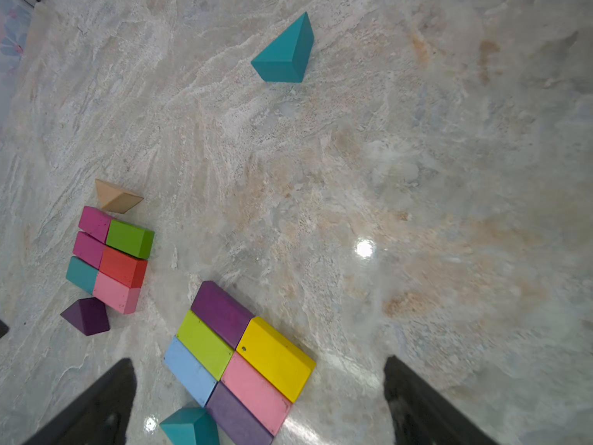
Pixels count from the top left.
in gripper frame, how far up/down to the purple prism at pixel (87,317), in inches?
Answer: 5.4in down.
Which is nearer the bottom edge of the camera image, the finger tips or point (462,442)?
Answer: Point (462,442).
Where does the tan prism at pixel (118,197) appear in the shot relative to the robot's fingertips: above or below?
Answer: Above.
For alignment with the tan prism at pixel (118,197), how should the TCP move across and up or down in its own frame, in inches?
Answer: 6.6in left, 0.8in down.
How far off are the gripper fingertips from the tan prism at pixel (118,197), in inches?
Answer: Roughly 10.8in.
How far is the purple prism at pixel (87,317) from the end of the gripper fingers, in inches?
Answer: Roughly 11.6in.
